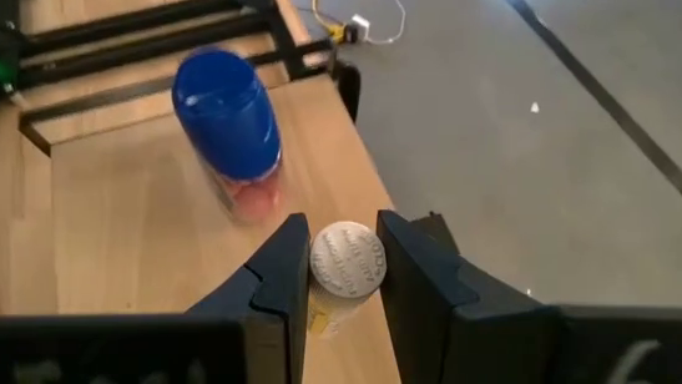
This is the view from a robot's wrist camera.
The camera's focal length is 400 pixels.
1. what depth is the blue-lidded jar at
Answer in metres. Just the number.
0.169
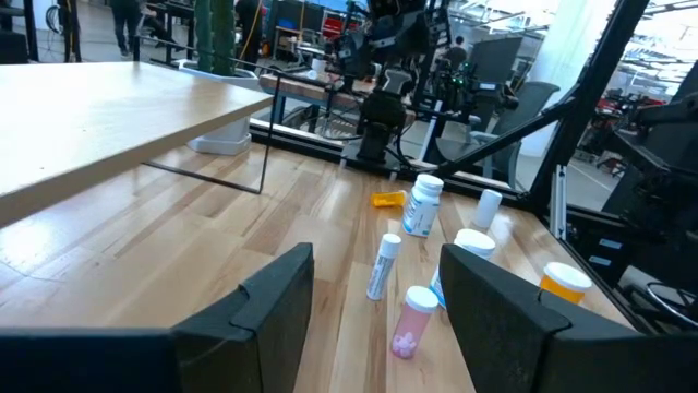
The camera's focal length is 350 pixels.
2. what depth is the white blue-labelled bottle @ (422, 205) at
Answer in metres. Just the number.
0.510
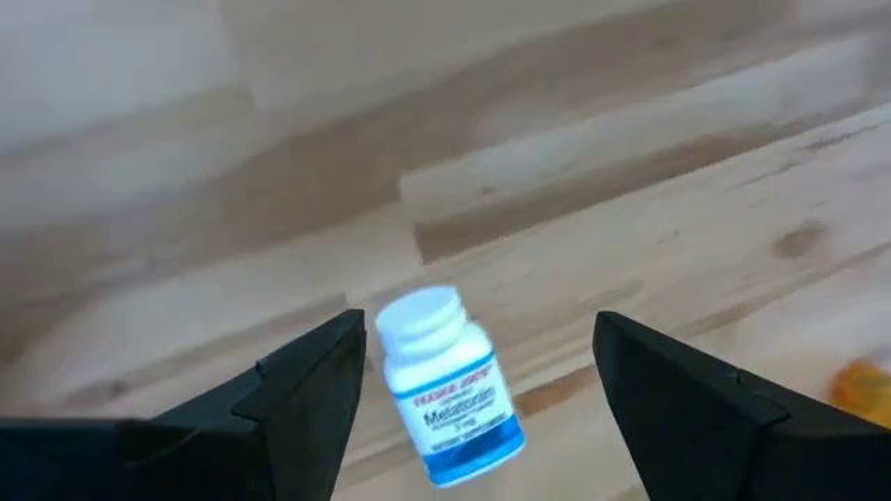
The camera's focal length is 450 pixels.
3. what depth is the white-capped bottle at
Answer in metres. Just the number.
0.193
